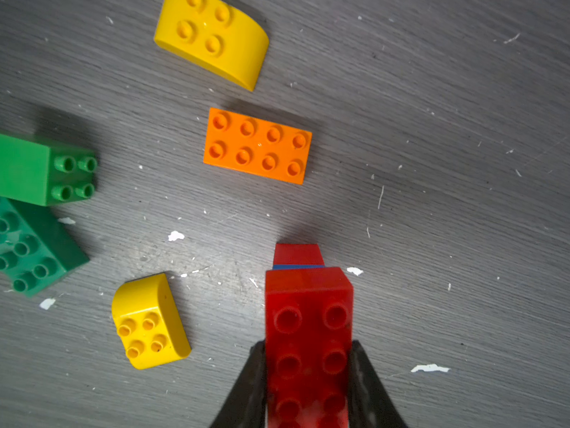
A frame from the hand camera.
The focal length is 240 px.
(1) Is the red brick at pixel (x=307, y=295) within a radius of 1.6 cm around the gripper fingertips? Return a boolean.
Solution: false
